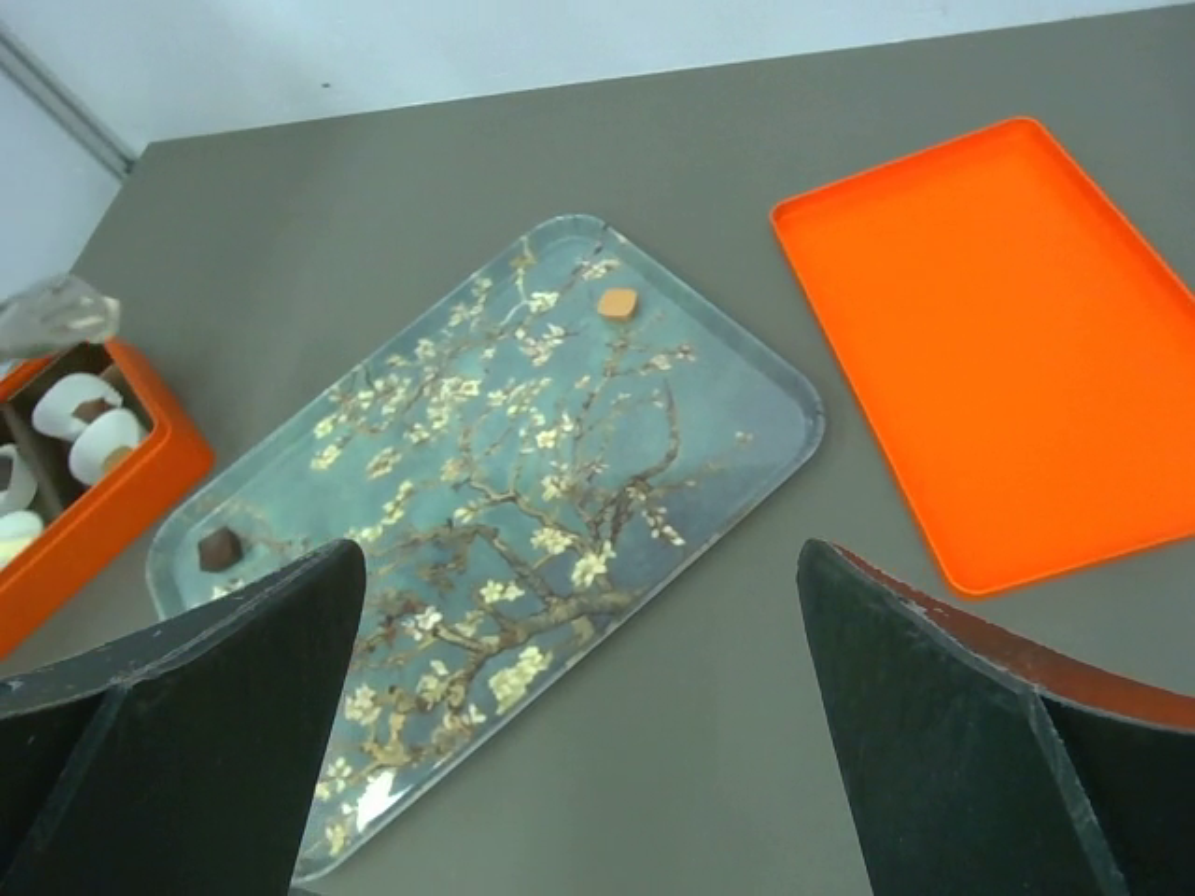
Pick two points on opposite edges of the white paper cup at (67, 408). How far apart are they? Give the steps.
Actual size ≈ 6.9 cm
Edges: (38, 430), (105, 381)
Apparent size = √((105 − 38)² + (430 − 381)²) = 83 px
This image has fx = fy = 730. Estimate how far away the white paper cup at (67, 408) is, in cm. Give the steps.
Distance from the camera = focal length × actual size / apparent size = 730 × 6.9 / 83 = 60.7 cm
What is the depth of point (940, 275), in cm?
50.1
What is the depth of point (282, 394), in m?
0.622
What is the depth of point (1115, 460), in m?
0.414
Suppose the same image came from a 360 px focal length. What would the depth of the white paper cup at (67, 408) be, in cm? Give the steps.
Distance from the camera = focal length × actual size / apparent size = 360 × 6.9 / 83 = 29.9 cm
